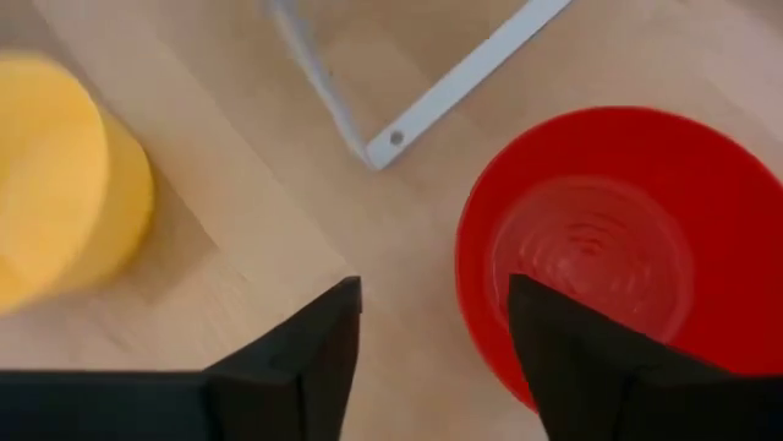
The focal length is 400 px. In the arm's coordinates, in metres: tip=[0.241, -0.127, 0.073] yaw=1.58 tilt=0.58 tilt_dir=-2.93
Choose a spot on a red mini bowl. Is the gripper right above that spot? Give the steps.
Red mini bowl: at (624, 207)
Going straight down, the gripper lands at: (438, 298)
Error right in the picture ~ 0.084 m
Error up in the picture ~ 0.040 m
Picture right, in the arm's axes = (cos(yaw), sin(yaw)) = (cos(1.58), sin(1.58)) = (-0.009, 1.000)
Picture up, in the arm's axes = (-sin(yaw), cos(yaw)) = (-1.000, -0.009)
Move = error right * picture right + error up * picture up = 0.084 * (-0.009, 1.000) + 0.040 * (-1.000, -0.009) = (-0.041, 0.084) m
Goal = tip + move = (0.241, -0.127) + (-0.041, 0.084) = (0.200, -0.043) m
Length of the move = sqrt((-0.041)**2 + 0.084**2) = 0.093 m
Lined up (within 0.02 m)? 0.093 >= 0.02, so no
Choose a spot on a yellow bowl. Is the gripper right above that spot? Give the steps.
Yellow bowl: at (75, 167)
Going straight down, the gripper lands at: (438, 298)
Error right in the picture ~ -0.193 m
Error up in the picture ~ 0.069 m
Picture right, in the arm's axes = (cos(yaw), sin(yaw)) = (cos(1.58), sin(1.58)) = (-0.009, 1.000)
Picture up, in the arm's axes = (-sin(yaw), cos(yaw)) = (-1.000, -0.009)
Move = error right * picture right + error up * picture up = -0.193 * (-0.009, 1.000) + 0.069 * (-1.000, -0.009) = (-0.067, -0.194) m
Goal = tip + move = (0.241, -0.127) + (-0.067, -0.194) = (0.174, -0.321) m
Length of the move = sqrt((-0.067)**2 + (-0.194)**2) = 0.205 m
Lined up (within 0.02 m)? 0.205 >= 0.02, so no
